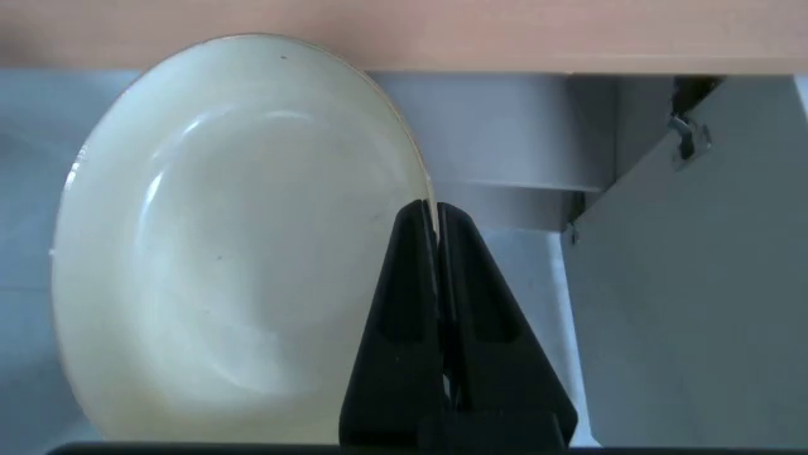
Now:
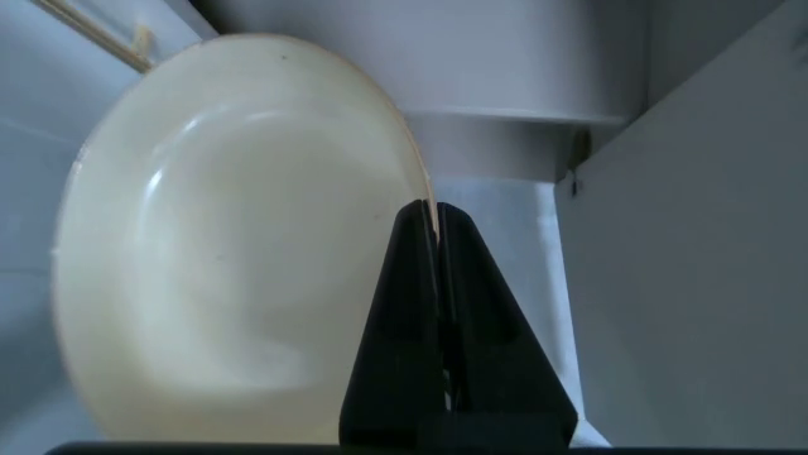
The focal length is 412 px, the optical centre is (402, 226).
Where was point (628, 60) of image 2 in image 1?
[601, 143]
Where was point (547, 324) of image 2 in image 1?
[558, 352]
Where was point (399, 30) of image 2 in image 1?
[425, 123]
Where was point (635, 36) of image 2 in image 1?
[606, 125]
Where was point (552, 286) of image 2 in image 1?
[562, 322]
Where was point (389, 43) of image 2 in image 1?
[417, 133]
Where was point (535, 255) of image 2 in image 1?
[547, 294]
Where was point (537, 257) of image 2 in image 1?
[548, 295]
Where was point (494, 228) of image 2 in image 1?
[510, 270]
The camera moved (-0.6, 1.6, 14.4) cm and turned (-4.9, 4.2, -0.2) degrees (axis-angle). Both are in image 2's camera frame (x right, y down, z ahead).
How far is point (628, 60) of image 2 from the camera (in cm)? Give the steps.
In image 1: (601, 143)
Lens distortion: small
Without the rotation = (601, 143) rotated by (4.9, -4.2, 0.2) degrees = (569, 110)
Disparity in x = 569 - 628 = -59 px
Pixels from centre = 569 - 402 = 167 px
Depth = (focal length * move right - pixels from centre * move ahead) / disparity = (412 * (-0.6) - 167 * 14.4) / (-59) = (-247.2 - 2404.8) / (-59) = -2652 / (-59) = 44.9 cm
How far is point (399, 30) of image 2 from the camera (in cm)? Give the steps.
In image 1: (425, 123)
Lens distortion: small
Without the rotation = (425, 123) rotated by (4.9, -4.2, 0.2) degrees = (395, 85)
Disparity in y = 85 - 30 = 55 px
Pixels from centre = 85 - 226 = -141 px
Depth = (focal length * move down - pixels from centre * move ahead) / disparity = (412 * 1.6 - (-141) * 14.4) / 55 = (659.2 - (-2030.4)) / 55 = 2689.6 / 55 = 48.9 cm
